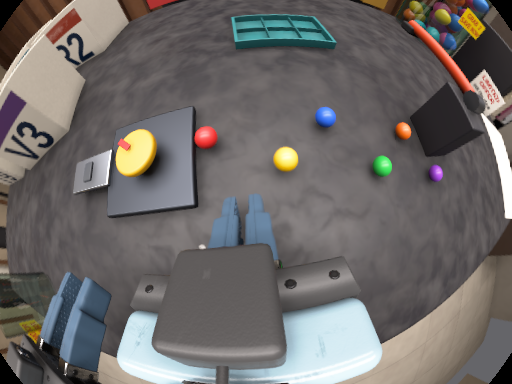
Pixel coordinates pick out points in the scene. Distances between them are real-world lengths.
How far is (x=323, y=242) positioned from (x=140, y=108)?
314 millimetres

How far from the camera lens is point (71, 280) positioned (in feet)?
0.288

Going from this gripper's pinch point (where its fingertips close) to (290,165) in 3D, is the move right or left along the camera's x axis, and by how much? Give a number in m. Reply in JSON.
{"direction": "right", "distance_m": 0.044}

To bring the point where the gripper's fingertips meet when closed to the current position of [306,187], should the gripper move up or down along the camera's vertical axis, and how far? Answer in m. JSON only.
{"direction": "up", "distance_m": 0.020}

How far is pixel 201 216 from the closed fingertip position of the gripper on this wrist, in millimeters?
57

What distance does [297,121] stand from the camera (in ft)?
0.688

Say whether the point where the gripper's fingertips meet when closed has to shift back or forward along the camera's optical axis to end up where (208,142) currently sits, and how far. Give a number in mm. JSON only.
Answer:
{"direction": "forward", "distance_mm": 27}

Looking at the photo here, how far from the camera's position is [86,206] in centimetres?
19.0

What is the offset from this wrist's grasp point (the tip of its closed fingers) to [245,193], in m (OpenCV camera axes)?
(-0.001, -0.013, 0.034)

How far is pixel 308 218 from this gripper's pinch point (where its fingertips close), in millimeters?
71

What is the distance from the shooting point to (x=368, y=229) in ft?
0.590

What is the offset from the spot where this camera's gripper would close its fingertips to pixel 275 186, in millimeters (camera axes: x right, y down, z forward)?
(30, -21, 35)

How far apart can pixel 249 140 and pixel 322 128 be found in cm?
9.3

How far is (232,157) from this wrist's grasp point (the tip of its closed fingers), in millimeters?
70

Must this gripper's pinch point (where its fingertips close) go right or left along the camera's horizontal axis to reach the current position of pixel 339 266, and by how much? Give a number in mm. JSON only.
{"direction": "right", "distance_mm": 44}

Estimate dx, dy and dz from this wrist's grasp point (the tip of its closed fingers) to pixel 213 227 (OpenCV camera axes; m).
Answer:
(-0.018, 0.008, -0.042)

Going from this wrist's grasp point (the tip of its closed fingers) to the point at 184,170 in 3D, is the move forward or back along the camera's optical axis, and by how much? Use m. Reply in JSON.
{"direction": "forward", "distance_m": 0.026}

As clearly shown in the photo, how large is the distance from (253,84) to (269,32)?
0.535 feet

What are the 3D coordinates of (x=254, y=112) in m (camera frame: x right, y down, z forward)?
(-0.002, -0.100, 0.213)

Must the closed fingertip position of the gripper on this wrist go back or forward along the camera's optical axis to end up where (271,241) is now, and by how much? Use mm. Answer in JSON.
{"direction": "back", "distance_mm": 60}
